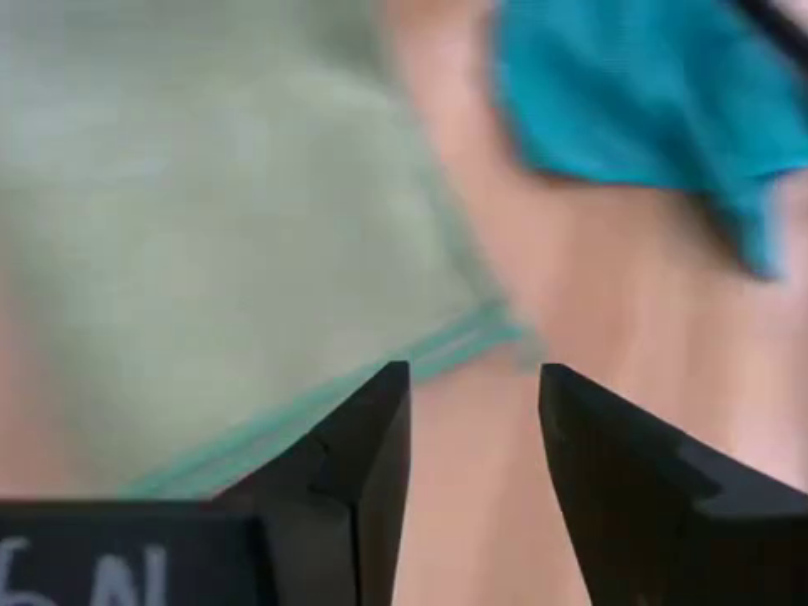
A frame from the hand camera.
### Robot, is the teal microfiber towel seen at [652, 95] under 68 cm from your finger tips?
Yes

